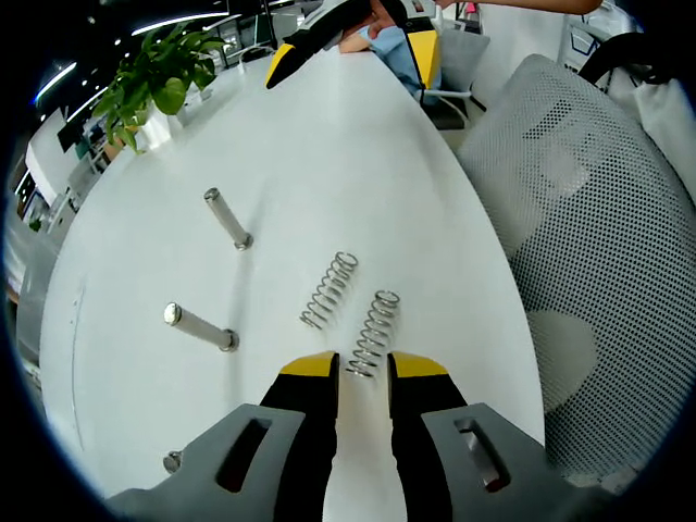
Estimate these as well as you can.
the spring at (330, 290) distance from lens ... 5.8 in.
the spring at (330, 290) measured width ... 0.7 in.
